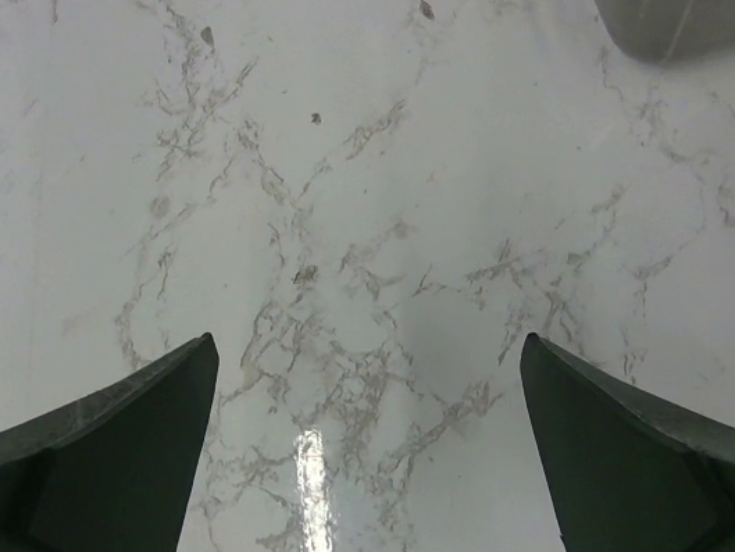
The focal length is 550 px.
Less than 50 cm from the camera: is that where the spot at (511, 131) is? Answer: Yes.
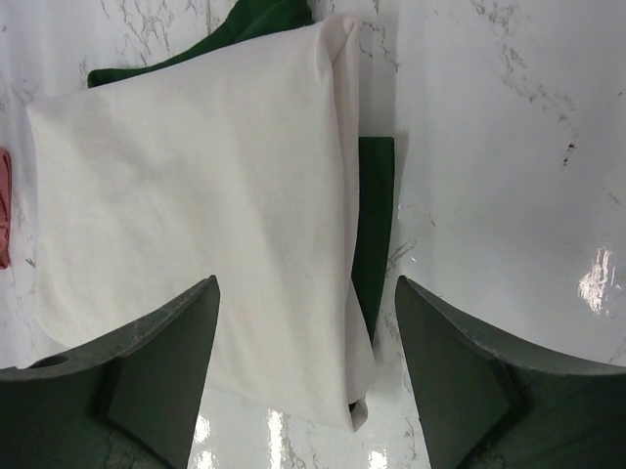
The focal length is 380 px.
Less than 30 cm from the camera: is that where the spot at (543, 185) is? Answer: Yes.
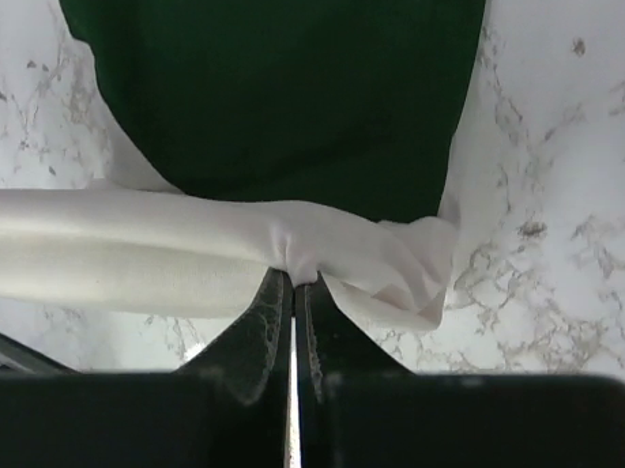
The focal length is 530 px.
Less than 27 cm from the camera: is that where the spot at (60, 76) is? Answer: No.
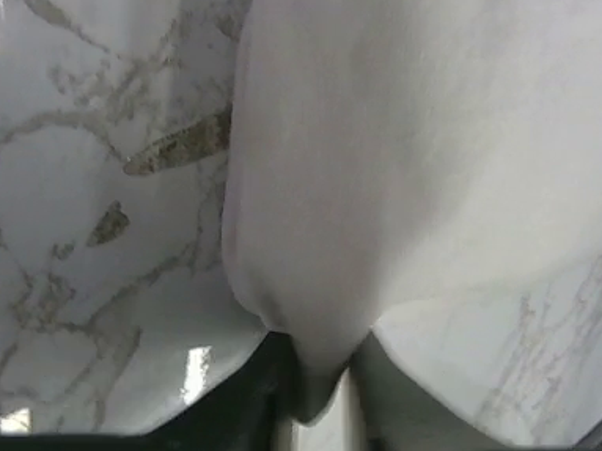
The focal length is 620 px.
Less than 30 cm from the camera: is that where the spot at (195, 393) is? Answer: Yes.
